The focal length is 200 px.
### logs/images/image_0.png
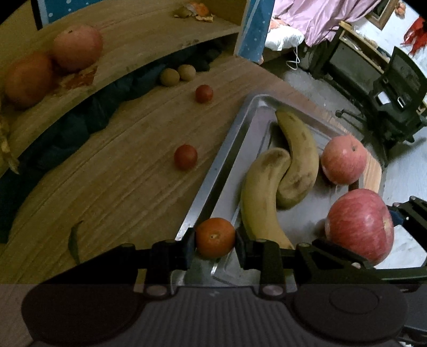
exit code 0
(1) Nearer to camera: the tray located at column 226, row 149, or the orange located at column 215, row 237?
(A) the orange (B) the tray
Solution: A
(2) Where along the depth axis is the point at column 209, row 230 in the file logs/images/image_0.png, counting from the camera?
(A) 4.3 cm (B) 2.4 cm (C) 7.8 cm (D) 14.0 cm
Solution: D
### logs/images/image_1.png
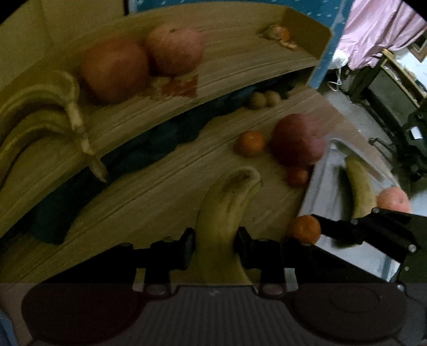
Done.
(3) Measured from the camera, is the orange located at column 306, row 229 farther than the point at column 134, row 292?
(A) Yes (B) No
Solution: A
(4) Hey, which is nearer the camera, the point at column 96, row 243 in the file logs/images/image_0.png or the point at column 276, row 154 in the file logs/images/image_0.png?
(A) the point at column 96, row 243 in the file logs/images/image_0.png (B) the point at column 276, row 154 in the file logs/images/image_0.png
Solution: A
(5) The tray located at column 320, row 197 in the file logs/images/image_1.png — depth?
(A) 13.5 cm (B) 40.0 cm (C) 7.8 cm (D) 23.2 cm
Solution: D
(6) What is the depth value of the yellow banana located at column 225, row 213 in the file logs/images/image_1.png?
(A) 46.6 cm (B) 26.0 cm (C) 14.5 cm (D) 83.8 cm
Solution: C
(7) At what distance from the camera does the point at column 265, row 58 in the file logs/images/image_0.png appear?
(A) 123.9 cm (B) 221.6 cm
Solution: A
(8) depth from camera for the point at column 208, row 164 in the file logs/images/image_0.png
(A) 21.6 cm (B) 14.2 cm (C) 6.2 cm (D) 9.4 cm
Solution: A
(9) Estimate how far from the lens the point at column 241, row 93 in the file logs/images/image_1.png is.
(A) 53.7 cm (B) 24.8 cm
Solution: B
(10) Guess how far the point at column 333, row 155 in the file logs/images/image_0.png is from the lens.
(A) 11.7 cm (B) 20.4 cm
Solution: B
